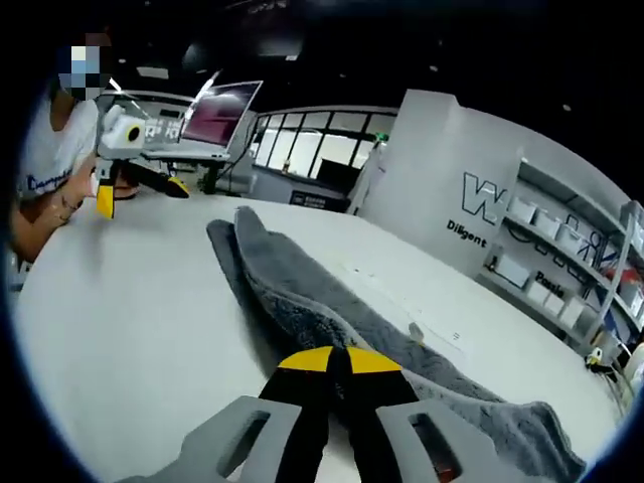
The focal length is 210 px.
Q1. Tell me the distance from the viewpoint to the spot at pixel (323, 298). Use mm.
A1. Its depth is about 280mm.

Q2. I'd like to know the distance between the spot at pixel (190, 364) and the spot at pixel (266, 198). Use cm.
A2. Just about 250.9cm.

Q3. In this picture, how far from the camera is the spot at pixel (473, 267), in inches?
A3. 81.3in or so.

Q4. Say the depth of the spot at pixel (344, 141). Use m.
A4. I'd say 3.777m.

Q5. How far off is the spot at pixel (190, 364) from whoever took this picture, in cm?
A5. Its depth is about 12.2cm.

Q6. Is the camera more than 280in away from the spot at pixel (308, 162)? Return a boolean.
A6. False

